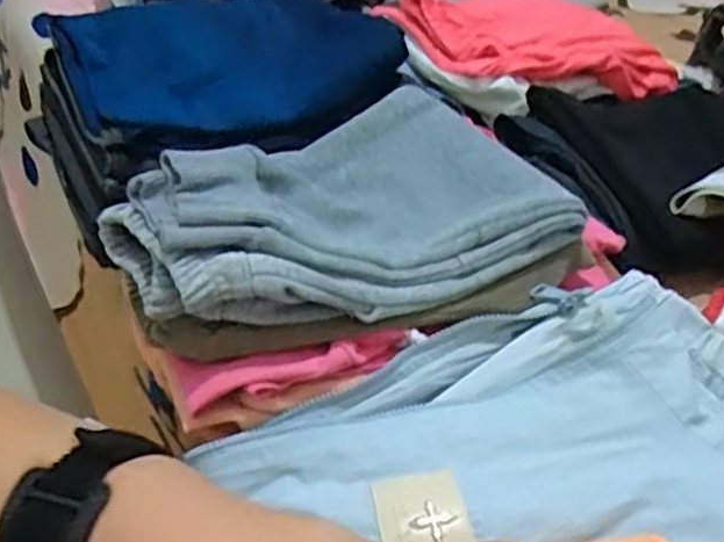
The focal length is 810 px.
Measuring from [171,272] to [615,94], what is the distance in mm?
543

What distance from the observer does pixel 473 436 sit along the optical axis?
17.93 inches

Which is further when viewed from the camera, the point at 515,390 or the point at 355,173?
the point at 355,173

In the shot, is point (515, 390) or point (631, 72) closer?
point (515, 390)

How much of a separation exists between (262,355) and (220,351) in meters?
0.026

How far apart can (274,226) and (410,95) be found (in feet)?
0.699

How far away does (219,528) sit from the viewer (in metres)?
0.265

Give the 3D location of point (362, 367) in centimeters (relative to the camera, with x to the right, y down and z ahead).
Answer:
(0.0, 5.8, 50.2)

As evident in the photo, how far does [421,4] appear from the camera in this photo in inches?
32.53

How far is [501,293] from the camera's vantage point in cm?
53.2

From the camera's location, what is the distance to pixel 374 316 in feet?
1.624

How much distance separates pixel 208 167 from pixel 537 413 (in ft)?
0.823

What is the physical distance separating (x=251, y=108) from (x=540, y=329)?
0.299m

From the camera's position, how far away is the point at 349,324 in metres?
0.505

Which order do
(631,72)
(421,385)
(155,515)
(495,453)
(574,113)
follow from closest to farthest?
(155,515), (495,453), (421,385), (574,113), (631,72)

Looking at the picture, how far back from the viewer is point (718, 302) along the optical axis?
2.021 feet

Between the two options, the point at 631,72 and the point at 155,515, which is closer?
the point at 155,515

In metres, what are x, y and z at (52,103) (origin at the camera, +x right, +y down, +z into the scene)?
(-0.274, -0.148, 0.707)

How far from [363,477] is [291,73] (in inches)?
15.19

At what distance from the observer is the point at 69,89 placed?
676 millimetres

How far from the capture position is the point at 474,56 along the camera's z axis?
78.1cm

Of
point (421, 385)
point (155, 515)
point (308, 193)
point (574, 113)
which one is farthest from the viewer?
point (574, 113)

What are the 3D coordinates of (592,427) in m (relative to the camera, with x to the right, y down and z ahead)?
(0.126, 0.085, 0.456)
